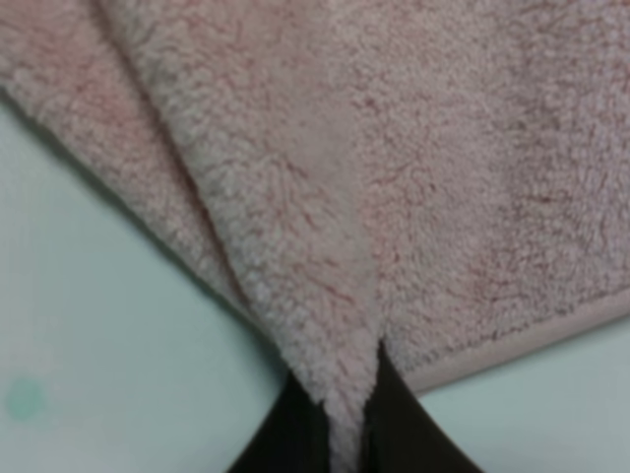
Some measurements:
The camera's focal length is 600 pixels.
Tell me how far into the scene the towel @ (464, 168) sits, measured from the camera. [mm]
116 mm
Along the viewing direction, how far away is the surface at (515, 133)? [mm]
115 mm
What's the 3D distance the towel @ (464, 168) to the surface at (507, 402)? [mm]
52 mm
